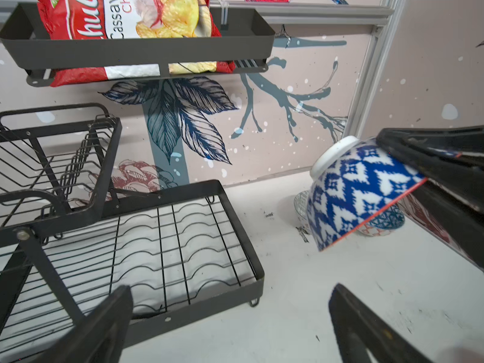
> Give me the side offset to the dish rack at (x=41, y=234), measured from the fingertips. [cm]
left by 16.3 cm
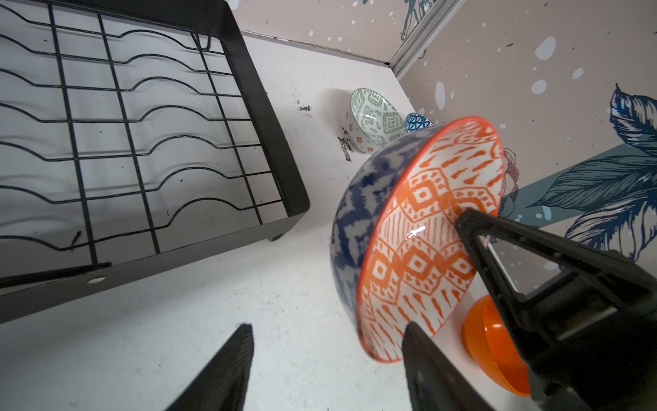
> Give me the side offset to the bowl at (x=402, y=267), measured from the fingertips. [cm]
right by 5.4 cm
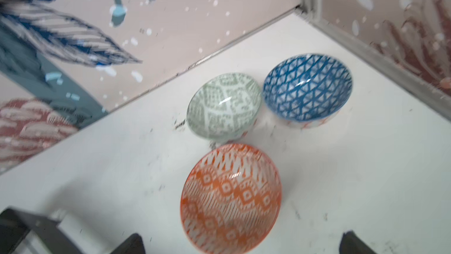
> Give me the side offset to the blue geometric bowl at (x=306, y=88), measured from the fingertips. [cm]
right by 10.8 cm
